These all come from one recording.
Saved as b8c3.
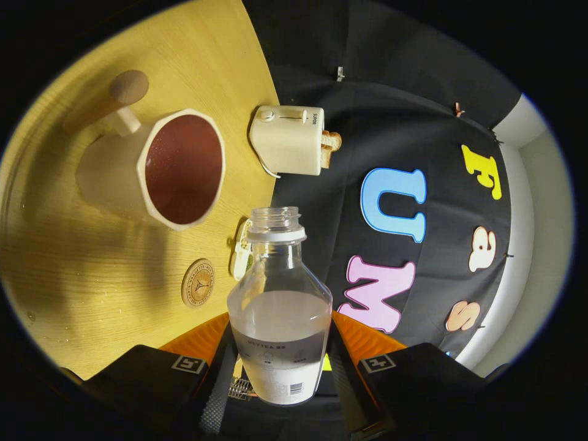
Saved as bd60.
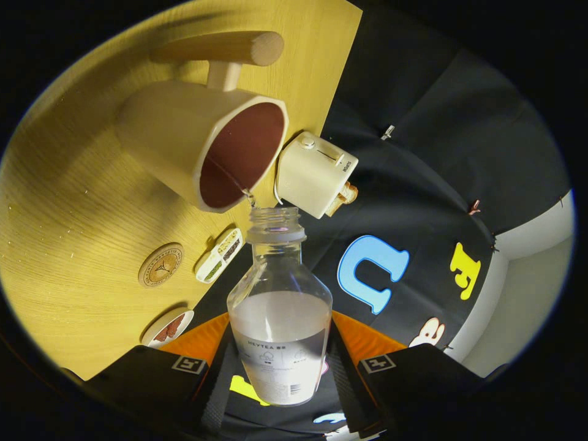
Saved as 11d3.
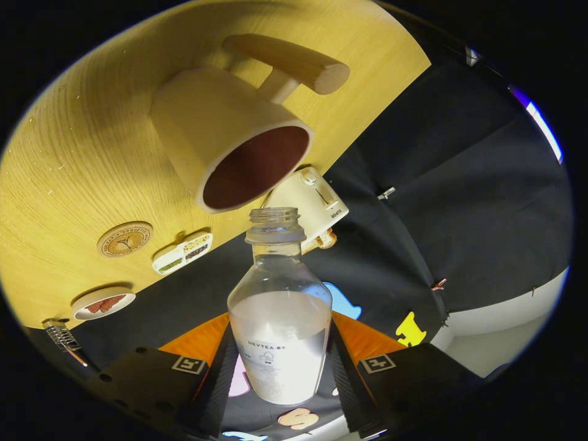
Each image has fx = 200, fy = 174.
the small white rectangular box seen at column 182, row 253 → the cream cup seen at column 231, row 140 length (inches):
14
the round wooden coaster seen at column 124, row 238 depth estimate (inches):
7
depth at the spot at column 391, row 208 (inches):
42
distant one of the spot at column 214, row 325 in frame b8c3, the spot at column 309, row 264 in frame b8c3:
spot at column 309, row 264 in frame b8c3
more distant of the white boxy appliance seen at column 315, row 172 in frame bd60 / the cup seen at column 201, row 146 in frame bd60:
white boxy appliance
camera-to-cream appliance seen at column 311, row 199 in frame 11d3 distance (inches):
17
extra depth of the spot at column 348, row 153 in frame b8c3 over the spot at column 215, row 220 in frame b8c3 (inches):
16
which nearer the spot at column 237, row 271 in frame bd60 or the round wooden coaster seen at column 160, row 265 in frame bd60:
round wooden coaster seen at column 160, row 265 in frame bd60
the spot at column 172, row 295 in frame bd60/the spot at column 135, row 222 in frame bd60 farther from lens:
spot at column 172, row 295 in frame bd60
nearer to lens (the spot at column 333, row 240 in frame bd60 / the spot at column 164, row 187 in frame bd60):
spot at column 164, row 187 in frame bd60
